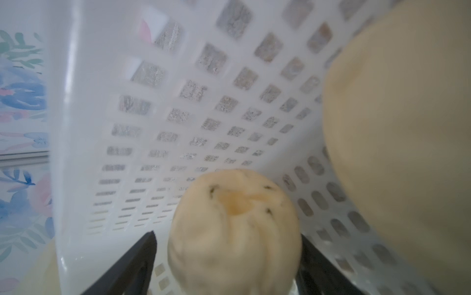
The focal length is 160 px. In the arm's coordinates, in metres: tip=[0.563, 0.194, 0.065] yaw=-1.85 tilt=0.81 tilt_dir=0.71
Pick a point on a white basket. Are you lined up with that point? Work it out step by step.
White basket: at (224, 38)
Where the gripper would land if lowered straight down: (226, 241)
Offset right in the image ≈ 0.028 m
Offset up in the image ≈ 0.083 m
Image right, in the arm's axes = (cos(yaw), sin(yaw)) = (cos(-1.85), sin(-1.85)) = (-0.276, -0.961)
Image up, in the arm's axes = (-sin(yaw), cos(yaw)) = (0.961, -0.276)
Move = offset right × image right + offset up × image up = 0.028 × (-0.276, -0.961) + 0.083 × (0.961, -0.276) = (0.072, -0.050) m
New position = tip + move = (0.563, 0.194) + (0.072, -0.050) = (0.635, 0.144) m
Length of the move = √(0.072² + (-0.050)²) = 0.088 m
Lined up (within 0.02 m)? 0.088 ≥ 0.02, so no
